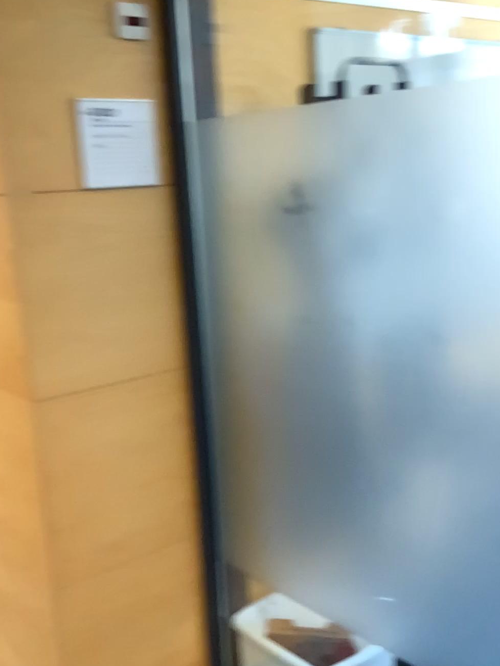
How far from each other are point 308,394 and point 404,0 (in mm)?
1421

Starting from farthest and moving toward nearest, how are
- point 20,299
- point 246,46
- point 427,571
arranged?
1. point 246,46
2. point 20,299
3. point 427,571

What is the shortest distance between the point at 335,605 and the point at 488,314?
904 millimetres

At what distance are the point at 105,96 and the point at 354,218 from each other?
0.71 meters

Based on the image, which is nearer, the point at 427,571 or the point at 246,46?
the point at 427,571

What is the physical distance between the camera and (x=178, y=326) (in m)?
2.24

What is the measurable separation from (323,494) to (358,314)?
0.48m

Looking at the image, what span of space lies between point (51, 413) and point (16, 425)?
0.22 meters

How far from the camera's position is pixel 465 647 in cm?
171

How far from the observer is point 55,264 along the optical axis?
1.99 metres

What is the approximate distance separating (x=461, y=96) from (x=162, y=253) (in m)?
0.94

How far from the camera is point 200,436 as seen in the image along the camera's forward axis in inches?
91.2

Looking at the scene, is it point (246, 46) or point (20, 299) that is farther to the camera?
point (246, 46)

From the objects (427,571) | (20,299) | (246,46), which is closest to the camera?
(427,571)

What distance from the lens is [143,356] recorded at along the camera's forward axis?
7.12ft

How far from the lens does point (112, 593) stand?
2203 mm

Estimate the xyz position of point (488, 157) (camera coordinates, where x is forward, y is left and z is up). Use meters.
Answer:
(1.47, -0.43, 0.32)

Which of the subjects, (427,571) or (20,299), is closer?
(427,571)

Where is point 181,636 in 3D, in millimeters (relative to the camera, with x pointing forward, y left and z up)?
(2378, 196, -873)

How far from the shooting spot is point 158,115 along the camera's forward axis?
6.92 ft

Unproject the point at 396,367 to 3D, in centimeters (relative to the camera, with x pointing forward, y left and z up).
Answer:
(174, -31, -7)

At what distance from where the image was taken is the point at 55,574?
2.12 metres

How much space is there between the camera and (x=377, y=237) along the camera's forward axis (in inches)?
67.7
